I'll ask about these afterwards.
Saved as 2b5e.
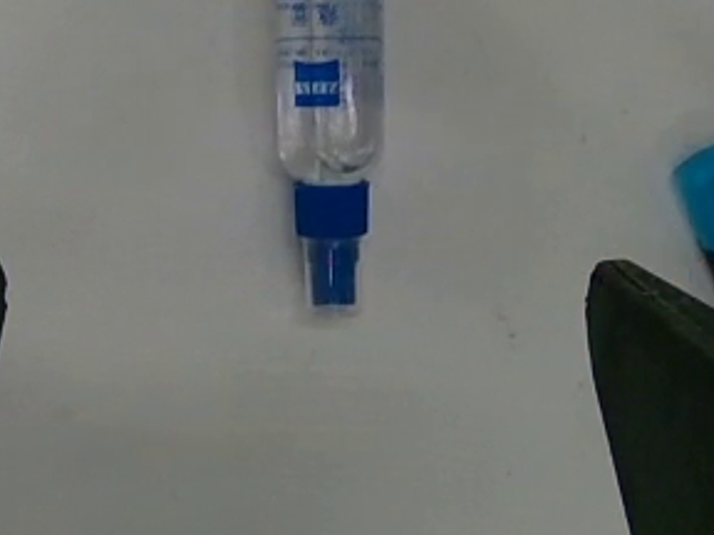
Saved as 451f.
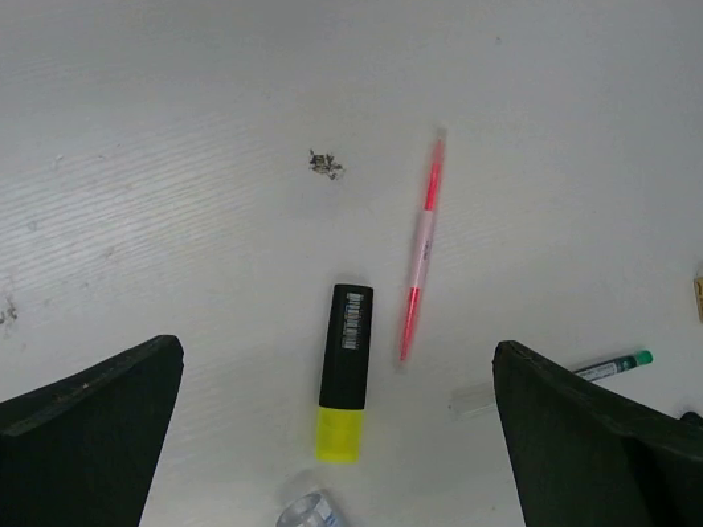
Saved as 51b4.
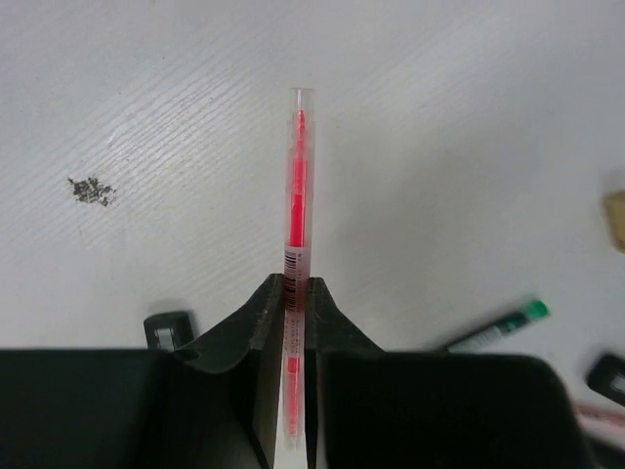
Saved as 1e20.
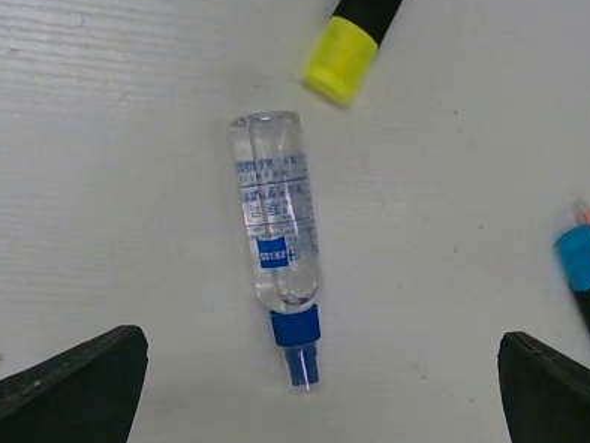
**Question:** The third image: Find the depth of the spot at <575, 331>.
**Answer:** The z-distance from the camera to the spot at <575, 331> is 21.7 cm.

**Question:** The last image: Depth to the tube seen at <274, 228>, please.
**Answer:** The tube seen at <274, 228> lies at roughly 26.0 cm from the camera.

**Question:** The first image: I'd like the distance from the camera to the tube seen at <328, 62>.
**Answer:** The distance from the camera to the tube seen at <328, 62> comes out to 26.9 cm.

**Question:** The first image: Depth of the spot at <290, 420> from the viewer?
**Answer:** The photo places the spot at <290, 420> at a depth of 31.2 cm.

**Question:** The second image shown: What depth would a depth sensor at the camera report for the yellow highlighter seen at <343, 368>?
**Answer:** The estimated depth of the yellow highlighter seen at <343, 368> from the camera is 29.9 cm.

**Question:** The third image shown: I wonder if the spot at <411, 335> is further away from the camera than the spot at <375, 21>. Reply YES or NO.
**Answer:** YES

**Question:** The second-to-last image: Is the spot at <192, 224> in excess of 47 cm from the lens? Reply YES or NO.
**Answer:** NO

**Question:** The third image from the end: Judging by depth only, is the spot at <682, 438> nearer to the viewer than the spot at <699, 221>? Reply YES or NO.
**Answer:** YES

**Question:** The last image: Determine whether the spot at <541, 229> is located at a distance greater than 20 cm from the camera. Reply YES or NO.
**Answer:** YES

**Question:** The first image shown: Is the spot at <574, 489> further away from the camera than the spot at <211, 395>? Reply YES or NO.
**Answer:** YES

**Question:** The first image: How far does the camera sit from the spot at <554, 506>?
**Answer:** The distance between the lens and the spot at <554, 506> is 35.7 cm.

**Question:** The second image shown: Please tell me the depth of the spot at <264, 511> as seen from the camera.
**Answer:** The distance between the lens and the spot at <264, 511> is 30.1 cm.

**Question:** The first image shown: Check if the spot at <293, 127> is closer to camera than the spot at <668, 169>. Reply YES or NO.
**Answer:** YES

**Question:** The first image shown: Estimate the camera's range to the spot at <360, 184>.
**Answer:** From the look of it, the spot at <360, 184> is 28.6 cm from the camera.

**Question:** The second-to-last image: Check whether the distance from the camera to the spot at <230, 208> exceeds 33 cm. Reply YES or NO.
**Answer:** NO

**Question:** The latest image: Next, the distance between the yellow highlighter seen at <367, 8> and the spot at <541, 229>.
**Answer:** The straight-line distance between the yellow highlighter seen at <367, 8> and the spot at <541, 229> is 16.0 cm.

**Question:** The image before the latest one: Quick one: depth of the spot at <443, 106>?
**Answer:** The depth of the spot at <443, 106> is 18.5 cm.

